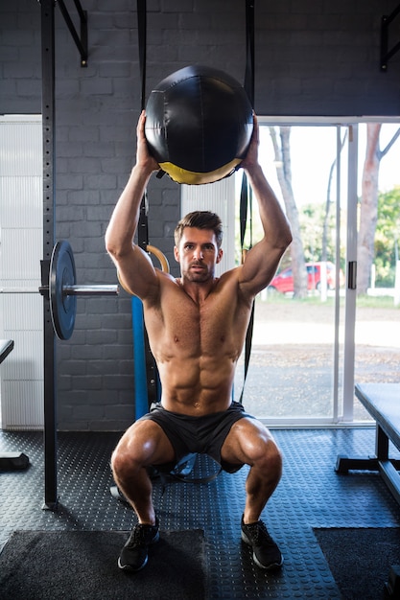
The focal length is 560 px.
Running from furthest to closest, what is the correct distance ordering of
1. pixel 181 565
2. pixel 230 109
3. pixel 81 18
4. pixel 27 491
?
pixel 81 18, pixel 27 491, pixel 181 565, pixel 230 109

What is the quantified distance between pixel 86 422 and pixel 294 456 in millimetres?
1382

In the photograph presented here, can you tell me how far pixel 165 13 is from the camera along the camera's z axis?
138 inches

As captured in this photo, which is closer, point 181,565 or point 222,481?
point 181,565

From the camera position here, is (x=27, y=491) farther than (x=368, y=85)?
No

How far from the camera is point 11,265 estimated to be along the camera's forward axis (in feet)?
12.0

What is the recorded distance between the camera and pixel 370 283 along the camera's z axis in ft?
12.6

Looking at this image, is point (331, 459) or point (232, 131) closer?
point (232, 131)

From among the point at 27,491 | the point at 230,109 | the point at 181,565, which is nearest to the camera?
the point at 230,109

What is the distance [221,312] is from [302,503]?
3.53 ft

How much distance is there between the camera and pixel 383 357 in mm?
5086

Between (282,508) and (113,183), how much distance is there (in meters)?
2.19

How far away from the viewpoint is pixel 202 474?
3031mm

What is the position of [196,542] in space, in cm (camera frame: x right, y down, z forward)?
(-2, 100, 231)

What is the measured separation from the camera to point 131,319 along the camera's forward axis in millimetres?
3693

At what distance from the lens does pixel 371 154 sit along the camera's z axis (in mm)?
3717

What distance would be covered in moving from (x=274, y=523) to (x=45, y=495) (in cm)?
107

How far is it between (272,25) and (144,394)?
96.1 inches

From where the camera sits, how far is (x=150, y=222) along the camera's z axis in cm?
362

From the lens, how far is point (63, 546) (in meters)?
2.26

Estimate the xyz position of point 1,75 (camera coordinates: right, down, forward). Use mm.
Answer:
(-1254, -1421, 3537)

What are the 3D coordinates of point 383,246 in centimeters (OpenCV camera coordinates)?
(128, -37, 390)

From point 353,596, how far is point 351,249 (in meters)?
2.27
